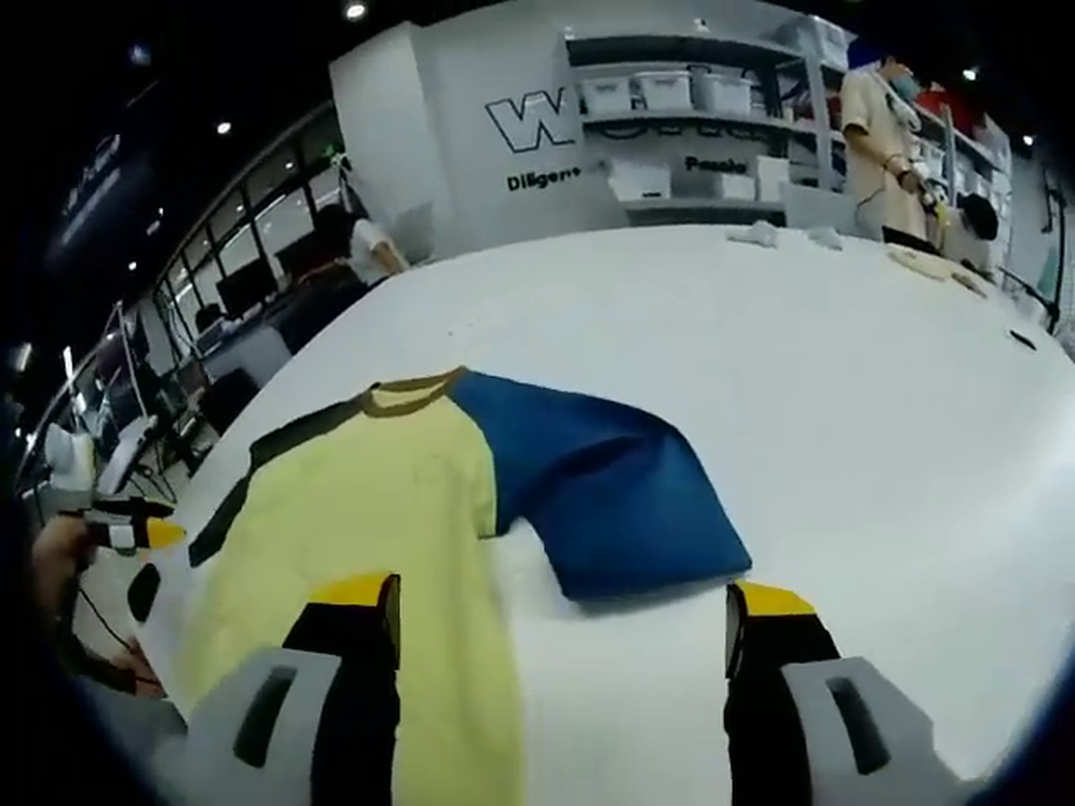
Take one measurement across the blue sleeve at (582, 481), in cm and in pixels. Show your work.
Real span ≈ 13.7 cm
Edges: (497, 510), (689, 445)
Span in pixels = √((689 − 497)² + (510 − 445)²) = 203 px
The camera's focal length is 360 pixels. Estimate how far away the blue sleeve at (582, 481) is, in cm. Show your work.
Distance = focal length × real span / span in pixels = 360 × 13.7 / 203 = 24.3 cm
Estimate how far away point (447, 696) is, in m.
0.138
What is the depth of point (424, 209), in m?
1.727
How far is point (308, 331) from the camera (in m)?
1.750
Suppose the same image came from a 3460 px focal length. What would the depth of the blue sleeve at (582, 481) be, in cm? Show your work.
Distance = focal length × real span / span in pixels = 3460 × 13.7 / 203 = 233.5 cm
